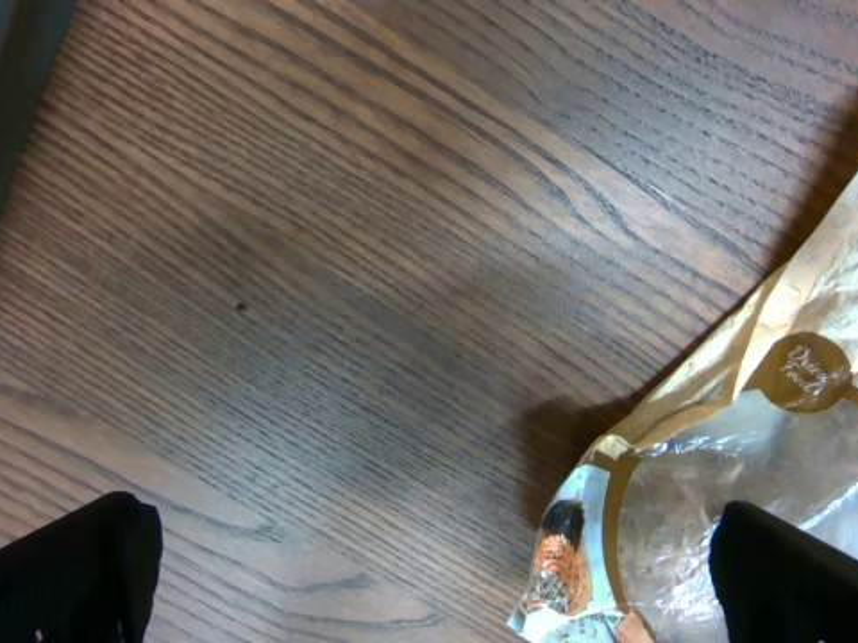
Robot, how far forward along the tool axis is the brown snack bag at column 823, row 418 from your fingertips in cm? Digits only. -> 6.1
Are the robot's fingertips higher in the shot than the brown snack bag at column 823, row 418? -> no
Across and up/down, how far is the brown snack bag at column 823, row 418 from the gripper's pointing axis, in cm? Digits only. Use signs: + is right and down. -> (10.9, 2.1)
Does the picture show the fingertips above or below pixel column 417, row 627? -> above
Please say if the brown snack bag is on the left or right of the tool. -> right
